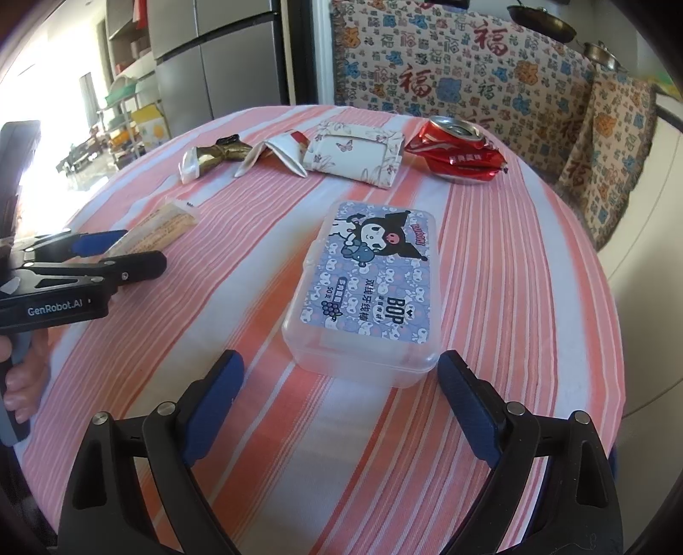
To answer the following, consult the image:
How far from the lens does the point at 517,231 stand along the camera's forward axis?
0.542 ft

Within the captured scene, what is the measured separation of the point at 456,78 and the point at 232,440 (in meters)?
1.012

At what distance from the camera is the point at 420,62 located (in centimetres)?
61.9

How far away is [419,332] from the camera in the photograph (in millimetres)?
89

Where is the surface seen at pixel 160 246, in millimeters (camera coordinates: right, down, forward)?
(-129, -26, 159)

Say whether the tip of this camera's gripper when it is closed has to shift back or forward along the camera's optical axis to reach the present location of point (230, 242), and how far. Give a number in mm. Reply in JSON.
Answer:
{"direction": "forward", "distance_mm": 39}

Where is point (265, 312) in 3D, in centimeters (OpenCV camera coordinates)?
(-3.8, 1.6, 13.2)

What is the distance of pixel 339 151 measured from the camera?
0.208 metres

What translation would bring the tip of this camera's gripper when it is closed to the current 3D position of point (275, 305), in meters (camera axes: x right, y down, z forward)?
(-0.034, -0.025, 0.006)

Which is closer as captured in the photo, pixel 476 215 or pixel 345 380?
pixel 345 380

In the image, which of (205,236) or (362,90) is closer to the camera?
(205,236)

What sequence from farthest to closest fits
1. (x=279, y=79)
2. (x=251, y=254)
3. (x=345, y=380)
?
1. (x=279, y=79)
2. (x=251, y=254)
3. (x=345, y=380)

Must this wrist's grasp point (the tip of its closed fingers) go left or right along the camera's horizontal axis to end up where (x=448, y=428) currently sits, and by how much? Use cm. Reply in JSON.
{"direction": "right", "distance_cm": 4.5}

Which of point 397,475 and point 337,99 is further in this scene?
point 337,99

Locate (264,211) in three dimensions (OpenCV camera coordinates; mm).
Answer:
(-56, -54, 190)

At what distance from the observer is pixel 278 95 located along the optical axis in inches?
32.69

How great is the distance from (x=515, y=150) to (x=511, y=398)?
3.273ft

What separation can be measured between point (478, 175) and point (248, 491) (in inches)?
10.72

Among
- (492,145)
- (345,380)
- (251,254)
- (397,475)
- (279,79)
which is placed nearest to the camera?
(397,475)

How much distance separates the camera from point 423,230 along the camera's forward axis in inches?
4.86

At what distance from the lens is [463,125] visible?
19.4 centimetres

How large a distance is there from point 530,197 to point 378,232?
199 millimetres

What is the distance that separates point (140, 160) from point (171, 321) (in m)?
0.394

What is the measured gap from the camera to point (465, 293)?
5.31 inches

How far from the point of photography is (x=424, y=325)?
0.091 m

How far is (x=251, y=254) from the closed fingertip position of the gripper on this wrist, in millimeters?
84

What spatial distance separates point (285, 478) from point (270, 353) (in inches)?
2.29
